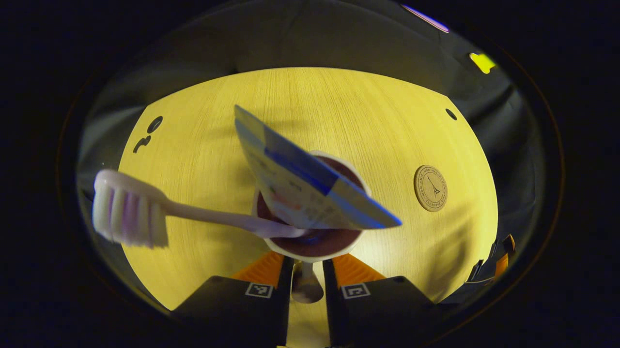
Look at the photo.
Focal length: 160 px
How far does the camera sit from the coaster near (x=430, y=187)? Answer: That's 211 mm.
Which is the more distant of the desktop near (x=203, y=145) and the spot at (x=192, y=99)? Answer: I'd go with the spot at (x=192, y=99).
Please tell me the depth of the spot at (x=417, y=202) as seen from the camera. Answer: 201 mm from the camera.
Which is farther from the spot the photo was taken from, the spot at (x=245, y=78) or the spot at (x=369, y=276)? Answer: The spot at (x=245, y=78), by depth.
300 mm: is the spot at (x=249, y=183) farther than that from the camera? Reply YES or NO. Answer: NO
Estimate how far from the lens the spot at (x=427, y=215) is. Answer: About 194 mm from the camera.
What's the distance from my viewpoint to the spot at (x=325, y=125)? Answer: It's about 231 mm away.
